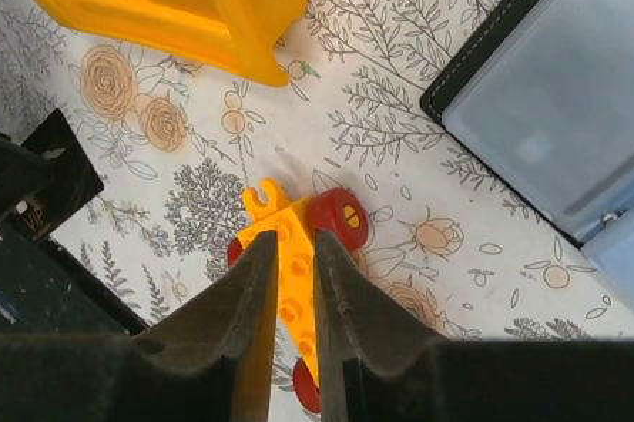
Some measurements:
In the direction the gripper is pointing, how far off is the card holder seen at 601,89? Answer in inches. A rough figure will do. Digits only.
2

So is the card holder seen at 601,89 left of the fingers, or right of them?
right

